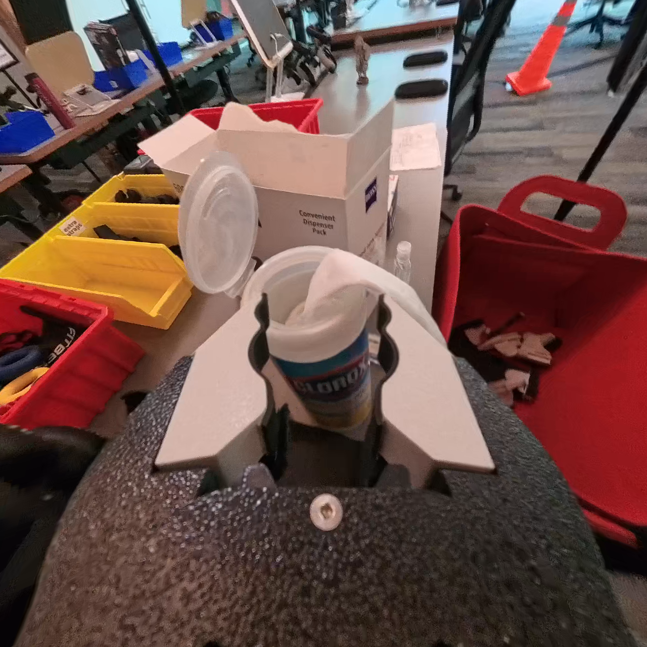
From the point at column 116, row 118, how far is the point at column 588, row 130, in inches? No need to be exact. 129 inches.
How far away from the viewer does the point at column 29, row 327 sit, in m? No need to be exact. 0.47 meters.
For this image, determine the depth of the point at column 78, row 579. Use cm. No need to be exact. 4 centimeters.
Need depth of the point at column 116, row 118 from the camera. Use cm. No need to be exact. 171 centimeters.
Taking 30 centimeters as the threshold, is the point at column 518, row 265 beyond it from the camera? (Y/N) Y.
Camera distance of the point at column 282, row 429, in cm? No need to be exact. 32 centimeters.
